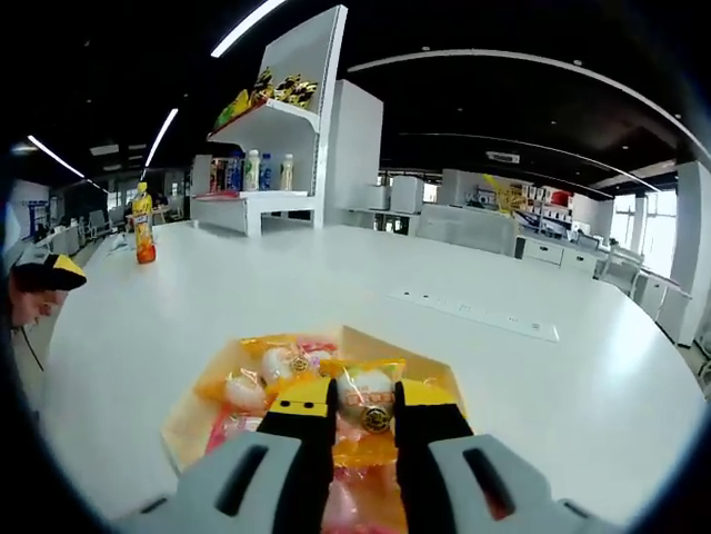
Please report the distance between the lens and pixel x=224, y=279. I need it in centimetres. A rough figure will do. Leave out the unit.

39

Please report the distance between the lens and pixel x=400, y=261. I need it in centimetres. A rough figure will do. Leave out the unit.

60

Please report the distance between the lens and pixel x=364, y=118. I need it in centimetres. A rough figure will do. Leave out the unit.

285

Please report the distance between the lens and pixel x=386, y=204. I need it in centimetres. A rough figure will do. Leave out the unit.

258

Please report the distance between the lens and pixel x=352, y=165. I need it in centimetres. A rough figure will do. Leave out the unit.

286

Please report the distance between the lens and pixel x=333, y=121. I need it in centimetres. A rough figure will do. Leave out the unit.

253

